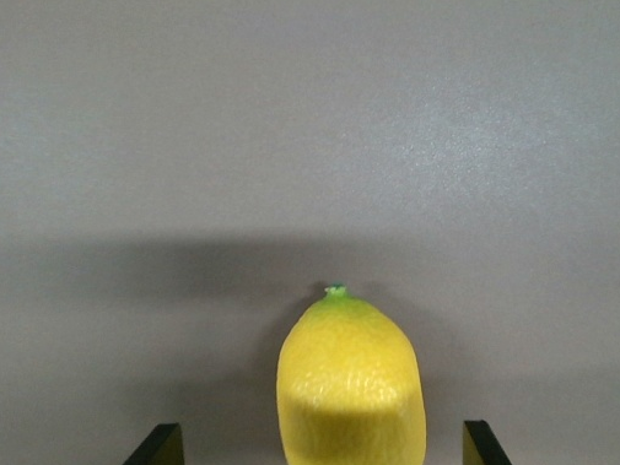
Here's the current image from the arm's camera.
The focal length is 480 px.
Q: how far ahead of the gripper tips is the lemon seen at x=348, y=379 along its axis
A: Roughly 6 millimeters.
